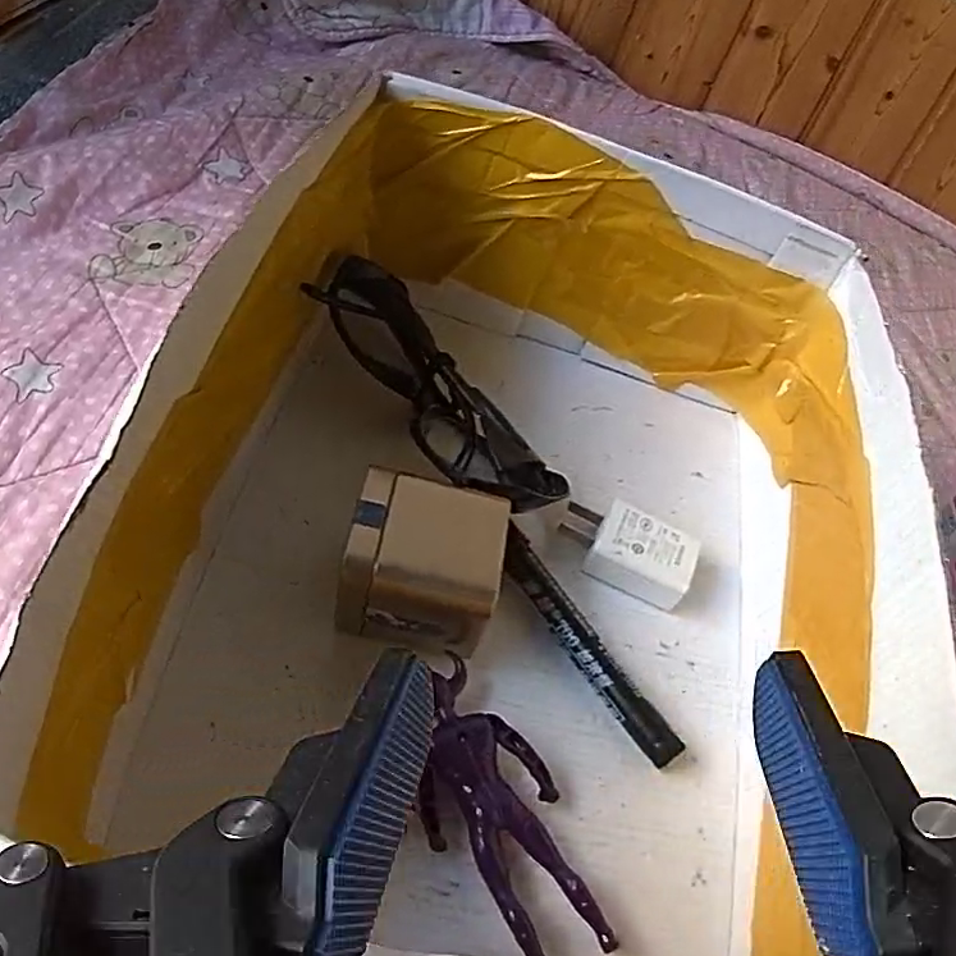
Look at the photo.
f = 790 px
A tray lid slides in from the camera's right side. Which is hidden first: the slim black pen seen at (593, 640) or the tan cardboard cube seen at (422, 557)?
The slim black pen

Which of the tan cardboard cube seen at (422, 557) or the slim black pen seen at (593, 640) could be slid left, as the camera sees it, without getting any closer to the other?
The tan cardboard cube

